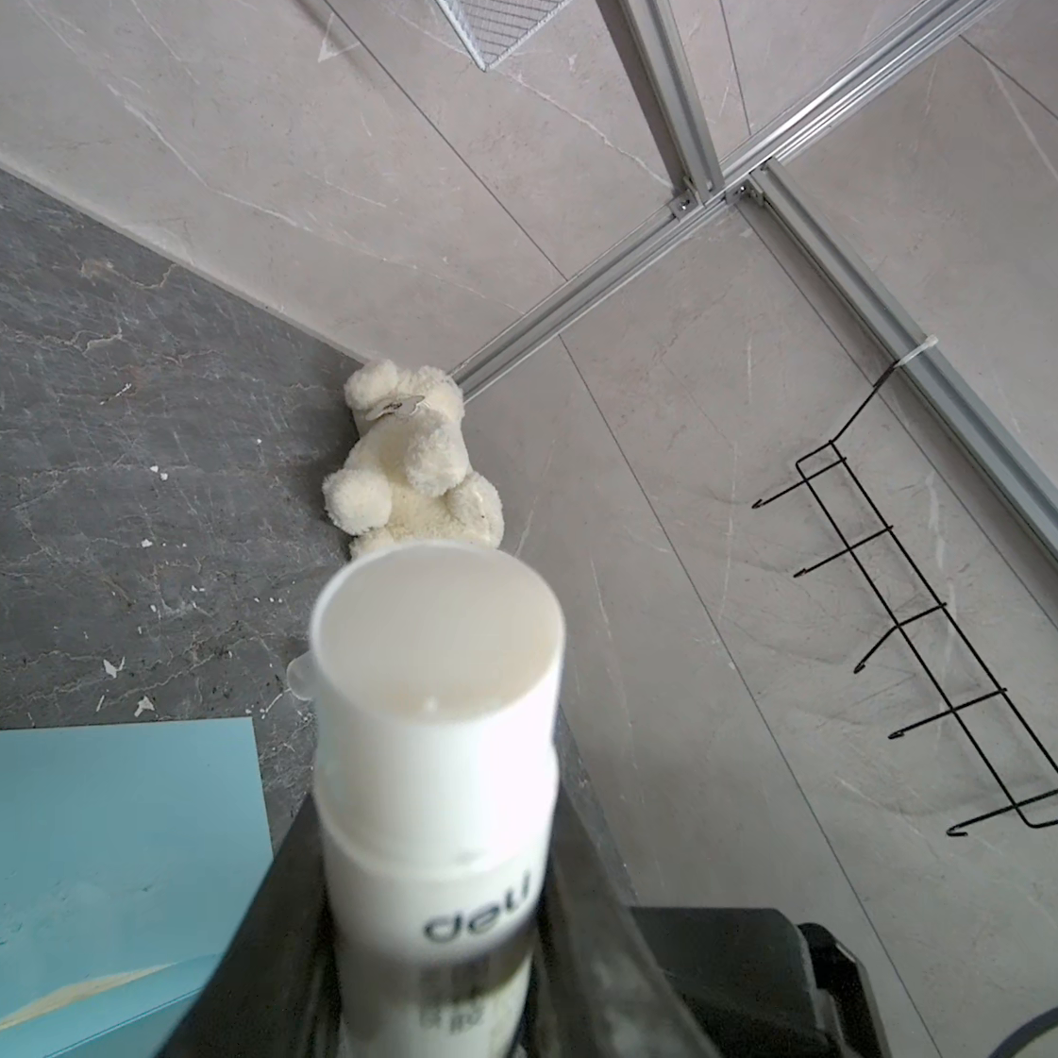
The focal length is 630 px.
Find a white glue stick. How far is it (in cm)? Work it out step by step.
Location: (404, 848)
Endpoints: (315, 800), (555, 800)
Span in the image = 555 − 315 = 240 px
Real span ≈ 2.2 cm
Distance = focal length × real span / span in the image = 630 × 2.2 / 240 = 5.8 cm
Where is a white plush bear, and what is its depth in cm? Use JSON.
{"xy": [404, 489], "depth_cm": 51.8}
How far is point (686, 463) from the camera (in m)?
0.741
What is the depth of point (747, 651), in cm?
67.0
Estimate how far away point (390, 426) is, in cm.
55.8
